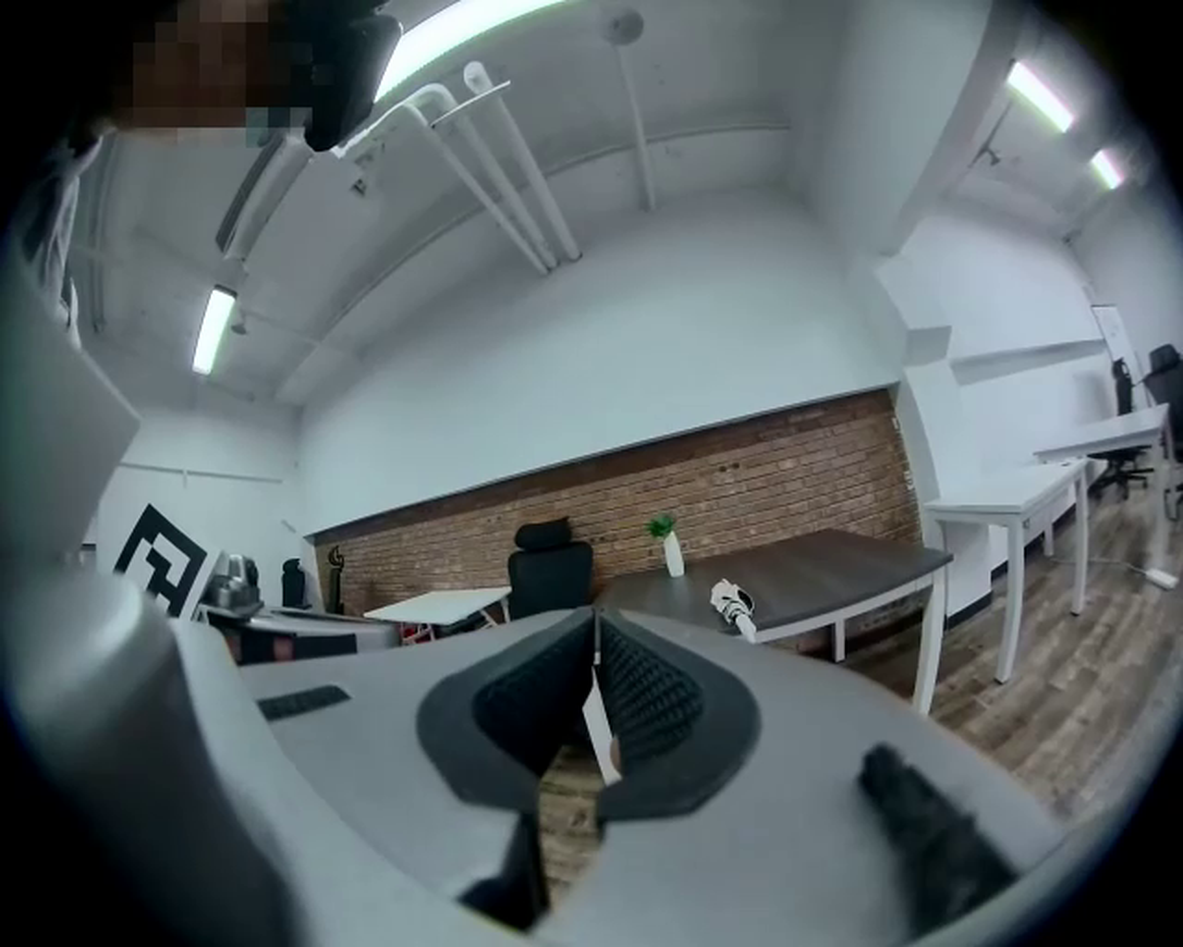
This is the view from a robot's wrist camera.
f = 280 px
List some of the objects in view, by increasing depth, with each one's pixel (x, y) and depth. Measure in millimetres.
white and black object: [727, 598]; 680 mm
white vase with plant: [662, 526]; 1247 mm
white table: [437, 607]; 1434 mm
black office chair: [549, 570]; 1472 mm

